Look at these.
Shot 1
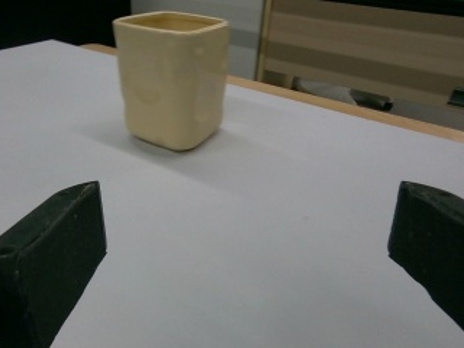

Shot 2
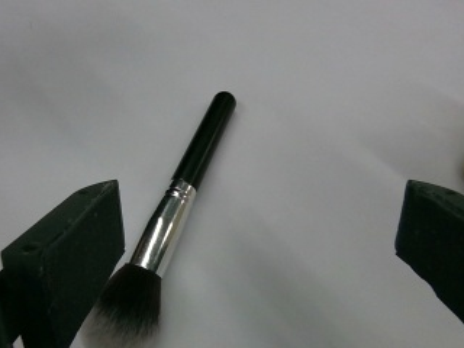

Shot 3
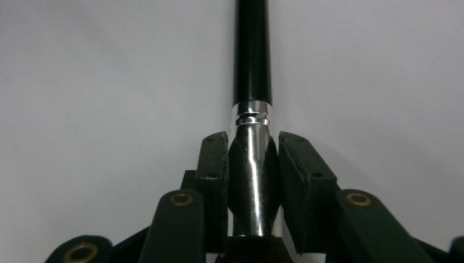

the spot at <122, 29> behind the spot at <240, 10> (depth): 3 cm
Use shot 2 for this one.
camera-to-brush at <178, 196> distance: 17 cm
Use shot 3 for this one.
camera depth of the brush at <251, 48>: 10 cm
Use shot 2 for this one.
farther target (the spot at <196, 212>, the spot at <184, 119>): the spot at <184, 119>
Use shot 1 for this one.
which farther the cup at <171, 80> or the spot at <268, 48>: the spot at <268, 48>
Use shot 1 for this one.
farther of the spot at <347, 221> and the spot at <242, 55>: the spot at <242, 55>
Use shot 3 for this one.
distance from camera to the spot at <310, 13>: 15 cm
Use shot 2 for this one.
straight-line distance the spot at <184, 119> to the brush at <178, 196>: 7 cm
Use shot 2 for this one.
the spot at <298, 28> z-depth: 28 cm
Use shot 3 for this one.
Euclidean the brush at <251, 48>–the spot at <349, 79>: 6 cm
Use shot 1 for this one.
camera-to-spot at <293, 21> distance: 136 cm
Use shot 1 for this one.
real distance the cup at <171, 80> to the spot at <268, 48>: 134 cm
